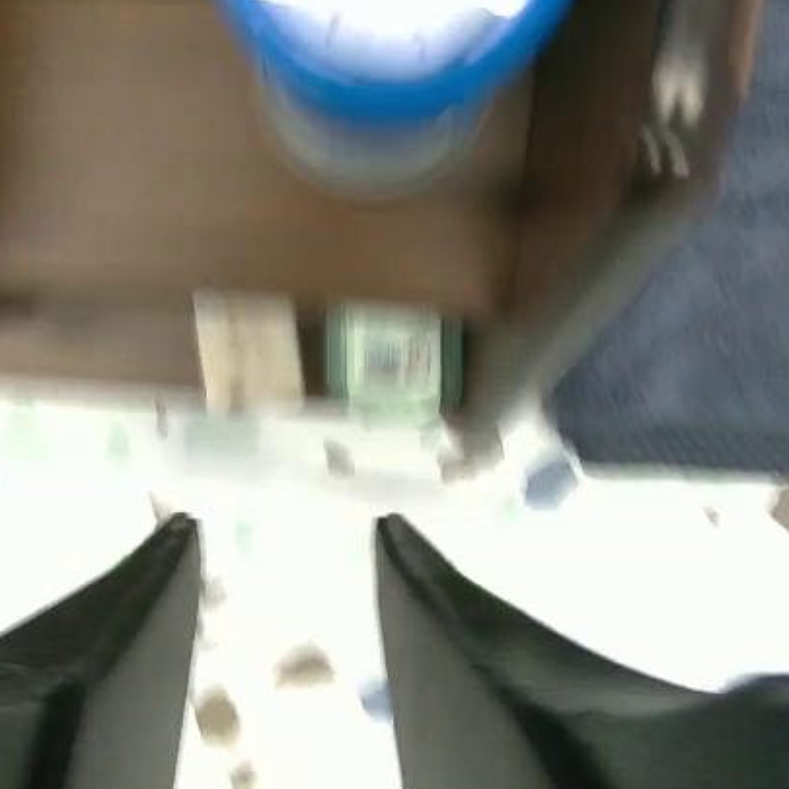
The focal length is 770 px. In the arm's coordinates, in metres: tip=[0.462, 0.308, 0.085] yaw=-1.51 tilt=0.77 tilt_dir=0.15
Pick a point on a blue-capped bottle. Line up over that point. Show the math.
Blue-capped bottle: at (384, 39)
Going straight down, the gripper lands at: (305, 479)
Error right in the image ~ 0.014 m
Error up in the image ~ 0.056 m
Image right, in the arm's axes = (cos(yaw), sin(yaw)) = (cos(-1.51), sin(-1.51)) = (0.061, -0.998)
Image up, in the arm's axes = (-sin(yaw), cos(yaw)) = (0.998, 0.061)
Move = error right * image right + error up * image up = 0.014 * (0.061, -0.998) + 0.056 * (0.998, 0.061) = (0.057, -0.011) m
Target = tip + move = (0.462, 0.308) + (0.057, -0.011) = (0.519, 0.297) m
Length of the move = sqrt(0.057**2 + (-0.011)**2) = 0.058 m
Lined up before moving (within 0.02 m)? 0.058 >= 0.02, so no
